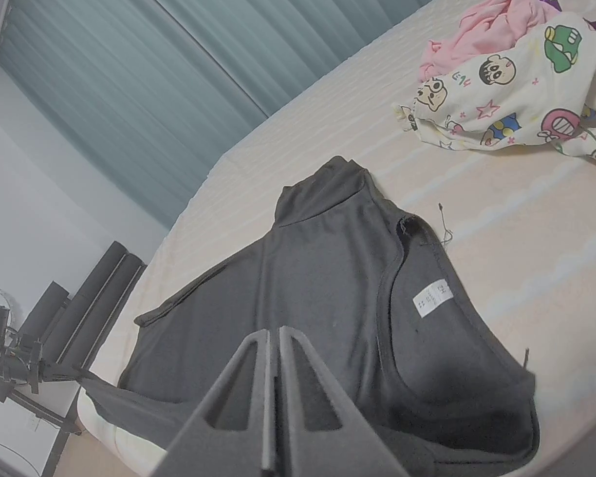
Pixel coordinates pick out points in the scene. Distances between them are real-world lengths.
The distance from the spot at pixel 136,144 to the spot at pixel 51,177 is 0.88 metres.
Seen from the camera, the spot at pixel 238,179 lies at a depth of 0.83 metres.
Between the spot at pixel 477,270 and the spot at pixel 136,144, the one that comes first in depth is the spot at pixel 477,270.
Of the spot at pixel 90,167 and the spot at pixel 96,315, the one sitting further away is the spot at pixel 90,167.
